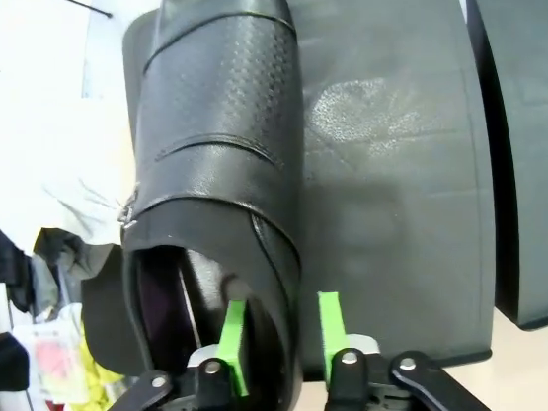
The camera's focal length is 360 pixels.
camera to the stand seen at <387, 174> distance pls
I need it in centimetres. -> 18.8 cm
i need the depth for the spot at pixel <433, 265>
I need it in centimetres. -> 19.0 cm
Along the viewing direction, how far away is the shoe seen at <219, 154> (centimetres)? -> 13.3 cm
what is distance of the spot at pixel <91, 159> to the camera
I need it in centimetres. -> 55.7 cm
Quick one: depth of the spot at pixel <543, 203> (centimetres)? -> 17.4 cm
